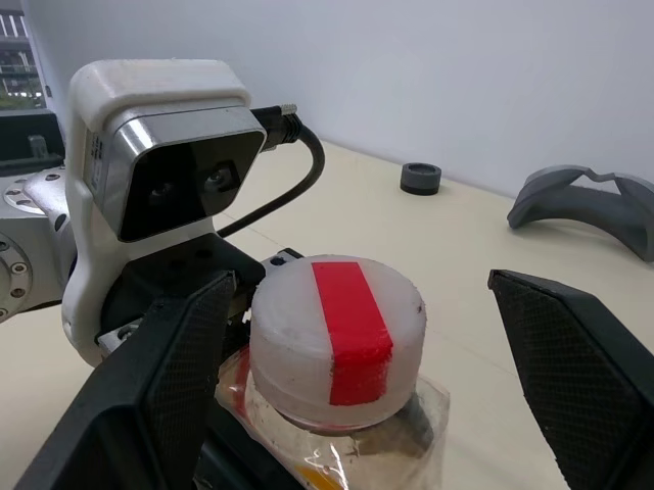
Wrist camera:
I'm about to grab the small dark round cap at <421, 178>. How wide is it? Measure in inches. Round it.
2
What's the range from the camera to the small dark round cap at <421, 178>? Measure in inches. Round it.
24
please estimate depth for the bottle at <325, 387>
Measure in inches. Round it.
3
